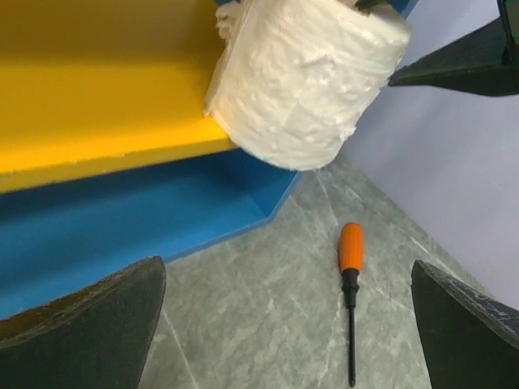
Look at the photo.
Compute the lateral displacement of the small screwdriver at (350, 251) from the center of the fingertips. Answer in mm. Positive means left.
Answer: -55
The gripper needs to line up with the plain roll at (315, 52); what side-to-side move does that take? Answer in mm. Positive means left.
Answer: -11
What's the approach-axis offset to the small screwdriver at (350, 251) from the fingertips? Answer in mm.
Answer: 189
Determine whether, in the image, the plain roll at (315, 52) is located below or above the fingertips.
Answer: above
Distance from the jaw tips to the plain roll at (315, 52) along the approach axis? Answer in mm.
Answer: 137
